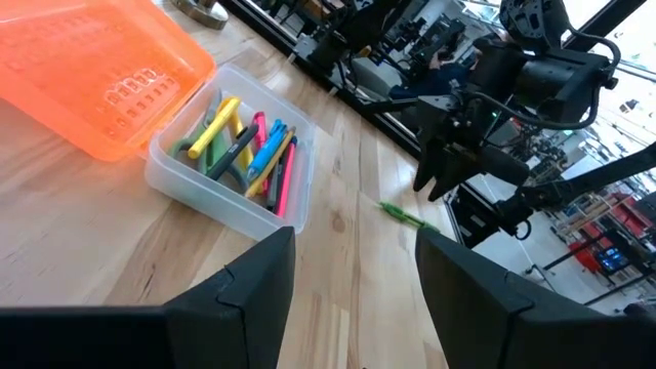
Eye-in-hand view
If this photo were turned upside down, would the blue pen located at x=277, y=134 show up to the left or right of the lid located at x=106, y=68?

Left.

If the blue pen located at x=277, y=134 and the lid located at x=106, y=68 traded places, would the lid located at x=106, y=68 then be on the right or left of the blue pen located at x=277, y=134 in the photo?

Right.

